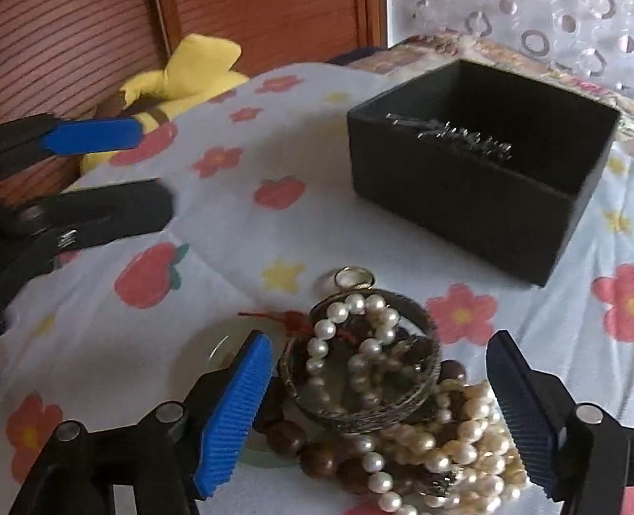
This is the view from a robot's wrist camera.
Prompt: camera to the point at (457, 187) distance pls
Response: Approx. 16.4 centimetres.

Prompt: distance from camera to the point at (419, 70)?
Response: Approx. 94.2 centimetres.

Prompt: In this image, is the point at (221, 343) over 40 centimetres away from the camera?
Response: No.

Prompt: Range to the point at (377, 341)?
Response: Approx. 13.3 centimetres.

